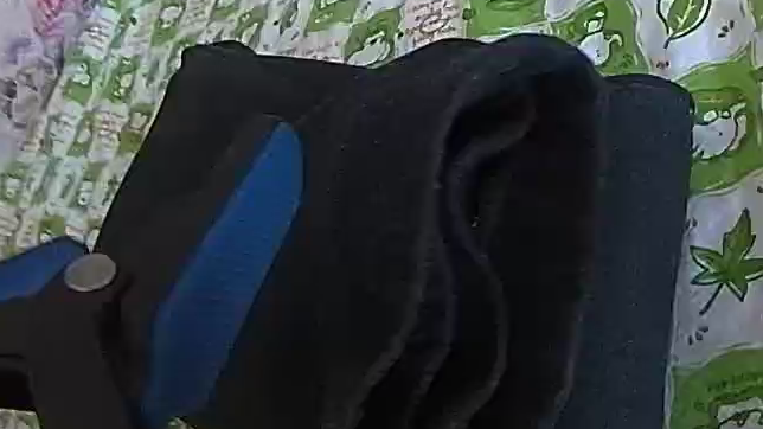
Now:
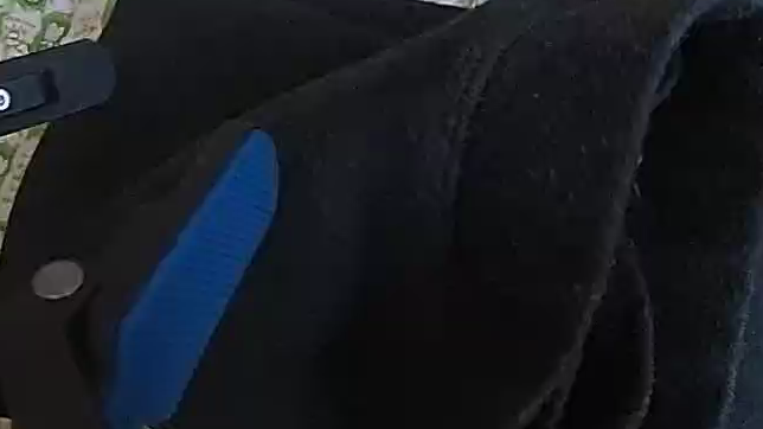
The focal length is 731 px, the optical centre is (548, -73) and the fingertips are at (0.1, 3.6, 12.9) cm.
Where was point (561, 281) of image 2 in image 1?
[395, 280]
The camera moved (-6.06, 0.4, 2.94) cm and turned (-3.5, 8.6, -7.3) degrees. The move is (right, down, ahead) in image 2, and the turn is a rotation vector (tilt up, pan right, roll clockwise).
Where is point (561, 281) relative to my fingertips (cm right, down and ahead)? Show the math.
Same point in image 1: (395, 280)
Lens distortion: large, but it has little effect on this depth
Corrected for the turn = (395, 280) rotated by (3.5, -8.6, 7.3) degrees = (239, 212)
Disparity in x = 239 - 561 = -322 px
Pixels from centre = 239 - 548 = -309 px
Depth = (focal length · move right - pixels from centre · move ahead) / disparity = (731 · (-6.06) - (-309) · 2.94) / (-322) = (-4429.86 - (-908.46)) / (-322) = -3521.4 / (-322) = 10.9 cm
Right of the camera ≈ 0.2 cm
Down from the camera ≈ 5.7 cm
Offset = (right, down, depth) - fingertips = (0.2, 5.7, 10.9) - (0.1, 3.6, 12.9) = (0.1, 2.1, -2.0) cm
Between the fingers? maybe
